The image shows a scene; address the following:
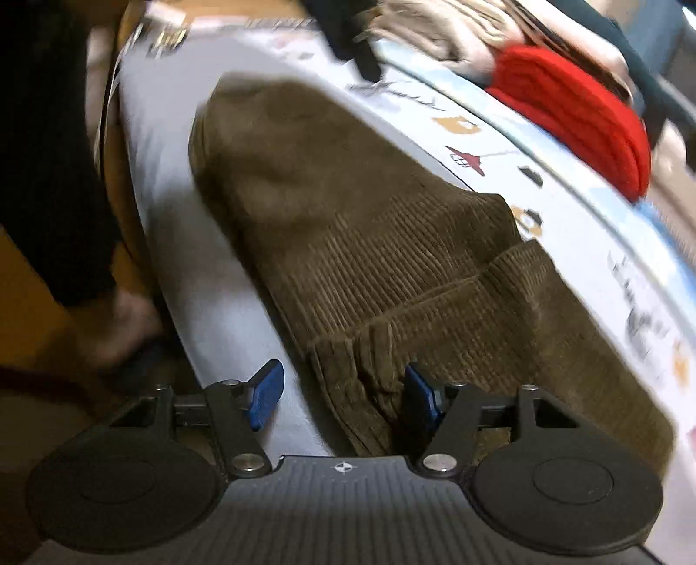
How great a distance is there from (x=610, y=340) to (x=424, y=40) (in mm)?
1087

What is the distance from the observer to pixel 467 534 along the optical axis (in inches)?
1.49

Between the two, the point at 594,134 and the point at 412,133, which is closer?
the point at 412,133

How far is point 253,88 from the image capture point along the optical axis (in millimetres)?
322

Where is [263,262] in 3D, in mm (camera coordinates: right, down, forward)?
(-54, -20, 216)

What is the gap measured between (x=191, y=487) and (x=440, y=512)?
44 millimetres

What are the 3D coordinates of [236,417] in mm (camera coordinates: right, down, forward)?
(-27, 32, 76)

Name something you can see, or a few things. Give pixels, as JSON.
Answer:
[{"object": "pants", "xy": [357, 244]}]

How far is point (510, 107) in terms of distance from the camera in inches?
30.71

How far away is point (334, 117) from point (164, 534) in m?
0.397

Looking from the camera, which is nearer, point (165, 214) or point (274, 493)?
point (274, 493)

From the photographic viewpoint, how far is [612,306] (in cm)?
35.1

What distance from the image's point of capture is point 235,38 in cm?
68.7

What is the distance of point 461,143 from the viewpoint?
0.508m

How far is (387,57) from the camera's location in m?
0.765

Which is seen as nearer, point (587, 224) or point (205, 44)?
point (587, 224)

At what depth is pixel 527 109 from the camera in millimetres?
748

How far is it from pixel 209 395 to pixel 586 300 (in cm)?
44.0
